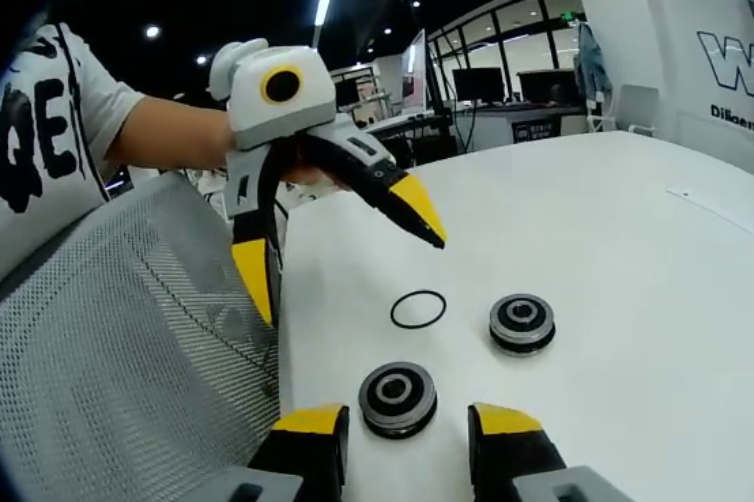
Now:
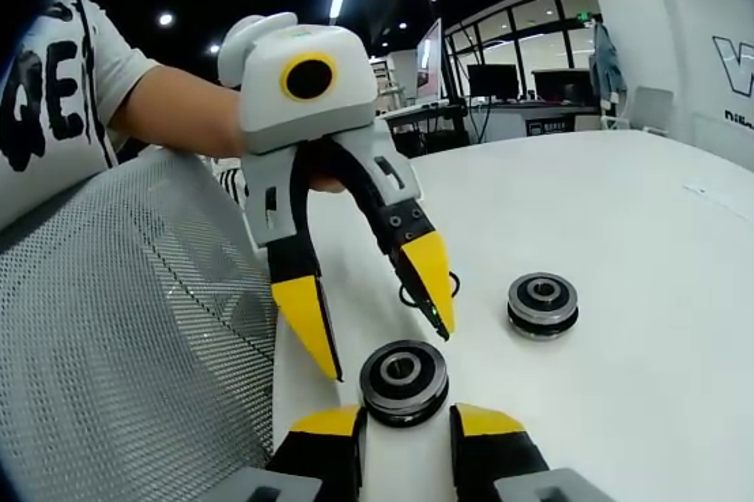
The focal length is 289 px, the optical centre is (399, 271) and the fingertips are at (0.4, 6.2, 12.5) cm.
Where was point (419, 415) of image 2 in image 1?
[412, 428]
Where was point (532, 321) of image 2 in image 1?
[512, 341]
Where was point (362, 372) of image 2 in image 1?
[360, 391]
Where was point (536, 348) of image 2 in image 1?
[517, 365]
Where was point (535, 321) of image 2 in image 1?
[514, 341]
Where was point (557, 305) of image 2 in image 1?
[535, 325]
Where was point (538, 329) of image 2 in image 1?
[518, 348]
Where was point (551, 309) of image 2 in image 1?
[529, 329]
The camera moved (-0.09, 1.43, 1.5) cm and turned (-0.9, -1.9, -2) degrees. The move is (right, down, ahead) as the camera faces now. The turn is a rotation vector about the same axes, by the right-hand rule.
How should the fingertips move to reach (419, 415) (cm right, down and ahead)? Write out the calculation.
Match in image 1: (412, 428)
Lens distortion: too large to triangulate
Depth ≈ 11.7 cm
Right of the camera ≈ 0.9 cm
Down from the camera ≈ 6.4 cm
From the fingertips = (right, down, depth) − fingertips = (0.9, 6.4, 11.7) − (0.4, 6.2, 12.5) = (0.5, 0.2, -0.8) cm
Would the fingertips close on that exact spot? yes
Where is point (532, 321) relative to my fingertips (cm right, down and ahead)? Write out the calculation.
Match in image 1: (512, 341)
Lens distortion: too large to triangulate
Depth ≈ 14.1 cm
Right of the camera ≈ 7.1 cm
Down from the camera ≈ 2.7 cm
From the fingertips = (right, down, depth) − fingertips = (7.1, 2.7, 14.1) − (0.4, 6.2, 12.5) = (6.7, -3.5, 1.6) cm
Would the fingertips close on that exact spot? no
